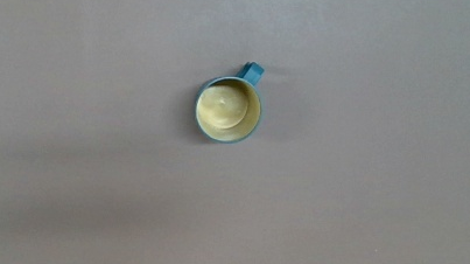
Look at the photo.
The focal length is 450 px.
Question: Ignore everything else; how wide is the cup at (x=228, y=103)?
(A) 5.2 centimeters
(B) 9.2 centimeters
Answer: B

Question: what depth is the cup at (x=228, y=103) at
(A) 63.7 centimeters
(B) 36.8 centimeters
(C) 21.3 centimeters
(D) 12.3 centimeters
Answer: A

